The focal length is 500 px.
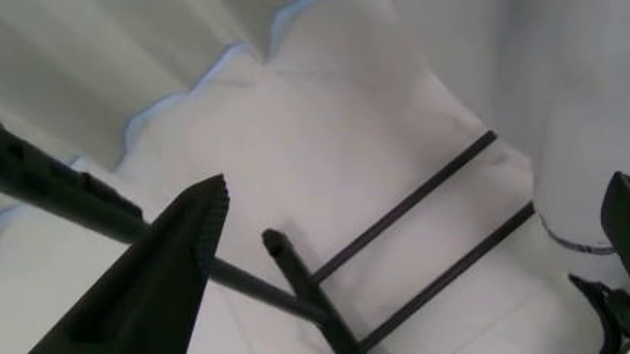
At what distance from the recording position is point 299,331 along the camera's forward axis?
0.810m

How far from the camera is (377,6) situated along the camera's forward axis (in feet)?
3.485

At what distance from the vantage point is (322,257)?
85.6cm

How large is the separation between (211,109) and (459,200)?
0.584 meters

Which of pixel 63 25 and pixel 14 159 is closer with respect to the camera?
pixel 14 159

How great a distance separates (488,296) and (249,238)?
0.439 metres

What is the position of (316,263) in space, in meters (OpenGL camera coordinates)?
(0.005, -0.149, -0.856)

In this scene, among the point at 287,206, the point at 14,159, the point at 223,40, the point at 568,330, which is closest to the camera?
the point at 14,159

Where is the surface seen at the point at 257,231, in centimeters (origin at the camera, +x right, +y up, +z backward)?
(-10.3, -10.1, -93.0)

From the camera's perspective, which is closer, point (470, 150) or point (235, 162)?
point (470, 150)

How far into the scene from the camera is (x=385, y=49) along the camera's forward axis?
100.4 centimetres

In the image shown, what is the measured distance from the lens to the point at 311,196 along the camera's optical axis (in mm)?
918

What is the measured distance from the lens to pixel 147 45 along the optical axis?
105.0cm

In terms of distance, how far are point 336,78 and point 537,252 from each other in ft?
1.721

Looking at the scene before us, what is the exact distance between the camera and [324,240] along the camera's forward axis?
868mm

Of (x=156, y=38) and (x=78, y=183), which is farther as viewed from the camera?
(x=156, y=38)

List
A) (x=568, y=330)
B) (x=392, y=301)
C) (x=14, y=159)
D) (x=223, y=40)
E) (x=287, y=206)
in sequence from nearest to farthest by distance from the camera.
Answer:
(x=14, y=159) → (x=568, y=330) → (x=392, y=301) → (x=287, y=206) → (x=223, y=40)

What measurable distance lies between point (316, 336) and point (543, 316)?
35.2 centimetres

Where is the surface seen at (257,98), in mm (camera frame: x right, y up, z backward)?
(-118, 164, -1077)

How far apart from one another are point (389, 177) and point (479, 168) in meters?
0.157

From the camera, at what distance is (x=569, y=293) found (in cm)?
67.4

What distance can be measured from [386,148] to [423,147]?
0.068 meters

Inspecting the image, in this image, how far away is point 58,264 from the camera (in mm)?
1076
